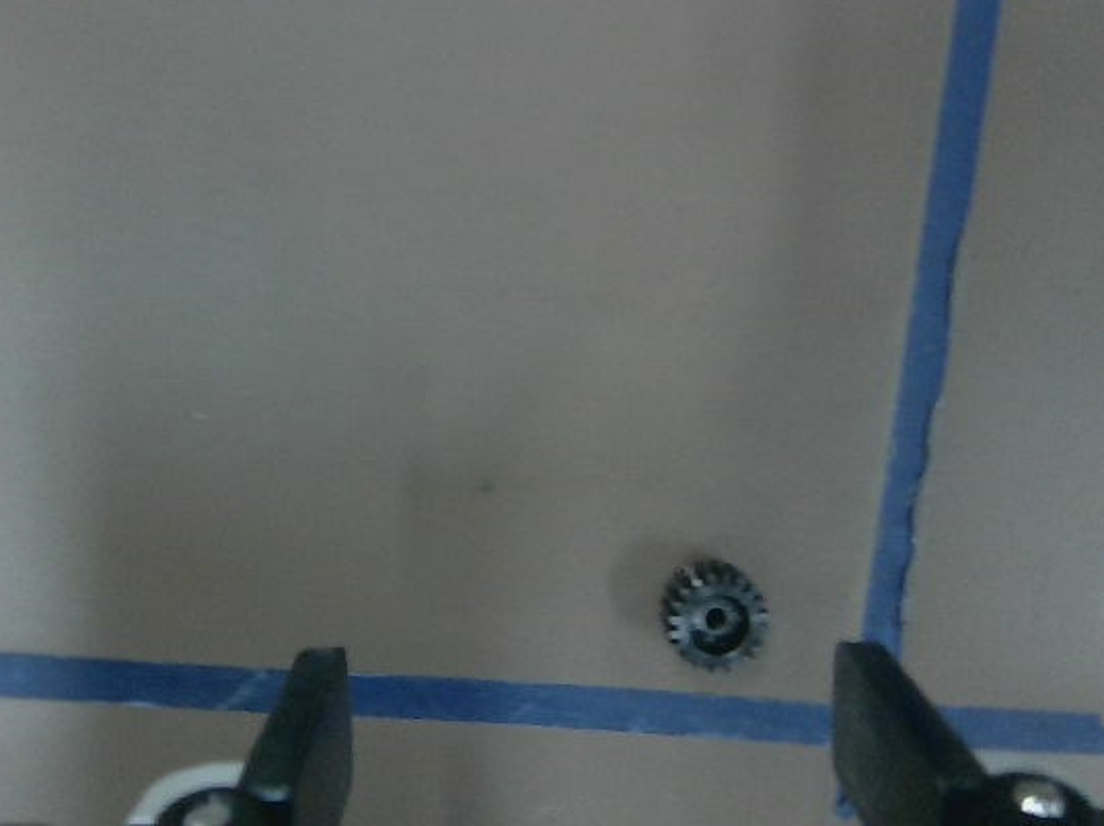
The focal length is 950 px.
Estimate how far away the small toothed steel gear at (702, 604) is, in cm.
21.2
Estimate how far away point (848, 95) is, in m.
0.204
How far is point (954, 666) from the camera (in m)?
0.215
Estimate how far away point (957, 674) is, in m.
0.216
